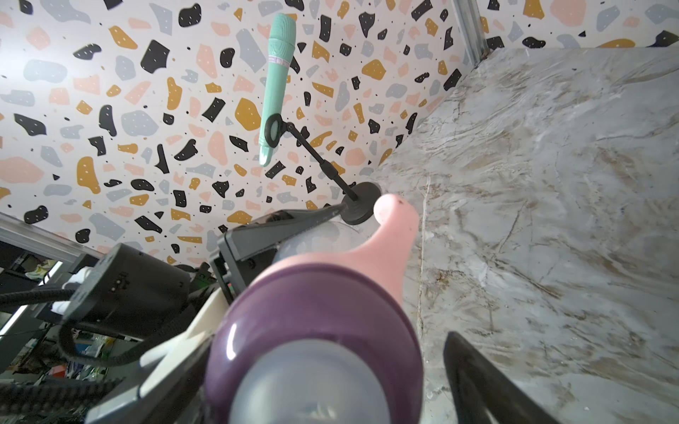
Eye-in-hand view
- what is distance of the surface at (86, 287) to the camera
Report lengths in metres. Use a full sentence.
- The surface at (86, 287) appears at a camera distance of 0.160 m.
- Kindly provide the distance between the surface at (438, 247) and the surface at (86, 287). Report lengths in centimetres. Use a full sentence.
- The surface at (86, 287) lies at a distance from the surface at (438, 247) of about 42.8 cm.
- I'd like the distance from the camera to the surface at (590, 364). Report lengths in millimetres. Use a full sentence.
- From the lens, the surface at (590, 364) is about 242 mm away.
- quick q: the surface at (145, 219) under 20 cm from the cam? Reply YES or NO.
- NO.
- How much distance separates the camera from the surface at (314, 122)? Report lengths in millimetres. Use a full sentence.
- The surface at (314, 122) lies at roughly 602 mm from the camera.
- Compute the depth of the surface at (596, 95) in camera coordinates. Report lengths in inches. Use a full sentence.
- The surface at (596, 95) has a depth from the camera of 14.9 in.
